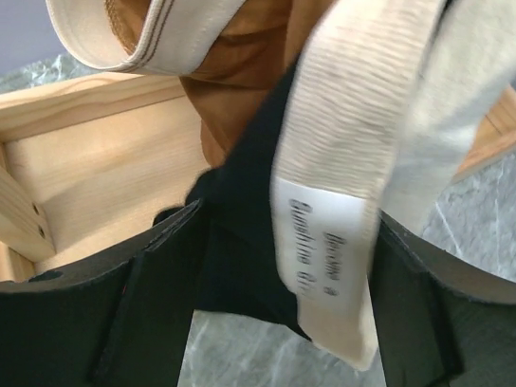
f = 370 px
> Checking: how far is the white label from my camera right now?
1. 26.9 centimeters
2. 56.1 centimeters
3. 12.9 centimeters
3
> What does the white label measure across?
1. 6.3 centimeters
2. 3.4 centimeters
2
